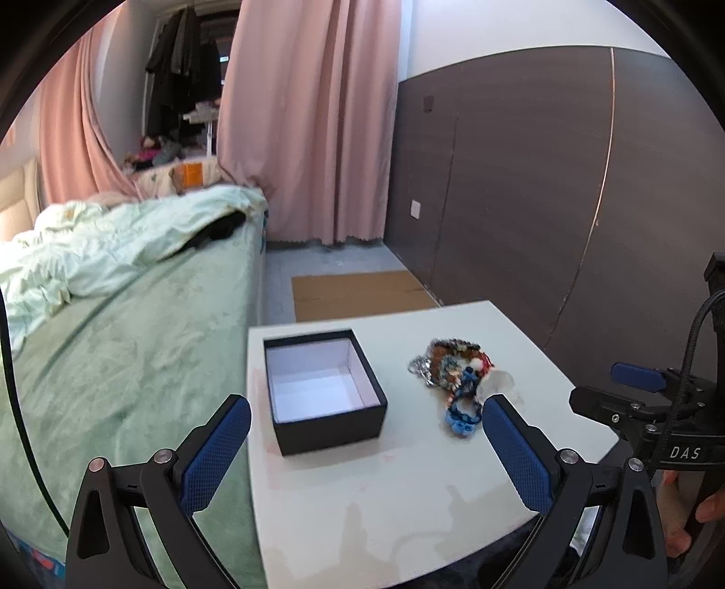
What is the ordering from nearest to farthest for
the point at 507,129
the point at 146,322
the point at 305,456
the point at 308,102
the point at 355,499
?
the point at 355,499
the point at 305,456
the point at 146,322
the point at 507,129
the point at 308,102

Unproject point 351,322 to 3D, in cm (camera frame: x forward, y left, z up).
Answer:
(43.3, 2.0, -1.2)

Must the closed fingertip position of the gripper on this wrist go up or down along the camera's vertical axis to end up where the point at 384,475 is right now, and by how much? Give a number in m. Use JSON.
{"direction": "down", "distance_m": 0.118}

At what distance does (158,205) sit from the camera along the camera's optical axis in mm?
871

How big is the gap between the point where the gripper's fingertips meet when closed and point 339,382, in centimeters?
20.6

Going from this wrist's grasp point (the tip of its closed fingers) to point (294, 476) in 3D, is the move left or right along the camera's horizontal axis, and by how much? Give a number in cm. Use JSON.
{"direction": "left", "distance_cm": 6.5}

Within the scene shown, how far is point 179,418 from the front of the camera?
0.252 metres

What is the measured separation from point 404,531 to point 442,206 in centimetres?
126.7

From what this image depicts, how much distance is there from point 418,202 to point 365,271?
49.1 cm

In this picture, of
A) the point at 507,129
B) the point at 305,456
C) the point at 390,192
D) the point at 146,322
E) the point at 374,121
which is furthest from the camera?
the point at 390,192

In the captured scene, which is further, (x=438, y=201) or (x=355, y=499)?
(x=438, y=201)

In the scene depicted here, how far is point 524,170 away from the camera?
2.310ft

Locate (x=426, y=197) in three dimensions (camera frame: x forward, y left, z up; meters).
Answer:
(1.318, -0.315, 0.601)

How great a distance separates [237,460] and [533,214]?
93.4 centimetres

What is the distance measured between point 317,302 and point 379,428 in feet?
3.462

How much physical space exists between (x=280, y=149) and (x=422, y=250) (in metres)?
0.999

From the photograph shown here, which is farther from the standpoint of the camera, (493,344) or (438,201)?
(438,201)

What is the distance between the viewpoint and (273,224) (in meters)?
1.606

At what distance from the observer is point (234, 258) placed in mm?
622

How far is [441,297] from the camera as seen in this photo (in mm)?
1314

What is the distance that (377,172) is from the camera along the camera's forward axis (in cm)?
156.2

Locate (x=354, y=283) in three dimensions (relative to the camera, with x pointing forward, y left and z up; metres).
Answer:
(1.446, 0.052, 0.166)

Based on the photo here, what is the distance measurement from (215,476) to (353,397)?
249 millimetres

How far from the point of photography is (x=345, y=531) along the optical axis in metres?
0.184

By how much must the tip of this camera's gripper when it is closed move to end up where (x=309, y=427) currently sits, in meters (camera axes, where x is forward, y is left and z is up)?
(0.092, 0.047, -0.061)

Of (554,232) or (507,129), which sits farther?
(507,129)

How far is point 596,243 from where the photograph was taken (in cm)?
51.8
